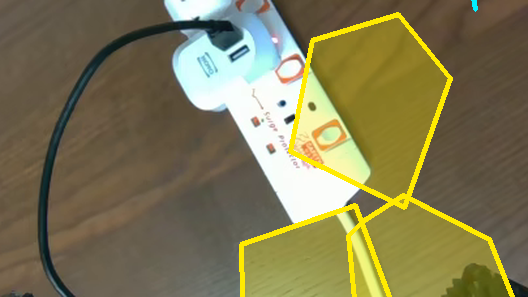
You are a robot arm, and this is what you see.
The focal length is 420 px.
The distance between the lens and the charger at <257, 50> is 11 inches.
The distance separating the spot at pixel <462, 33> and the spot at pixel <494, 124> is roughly 3 inches.
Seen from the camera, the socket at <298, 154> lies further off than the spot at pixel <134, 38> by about 4 inches.
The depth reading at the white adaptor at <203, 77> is 11 inches.
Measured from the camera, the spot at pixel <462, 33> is 12 inches away.
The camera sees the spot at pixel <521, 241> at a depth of 12 inches.
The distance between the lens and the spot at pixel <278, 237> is 13 inches.
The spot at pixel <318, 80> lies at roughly 13 inches from the camera.
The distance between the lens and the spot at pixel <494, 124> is 12 inches.
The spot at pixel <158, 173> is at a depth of 13 inches.
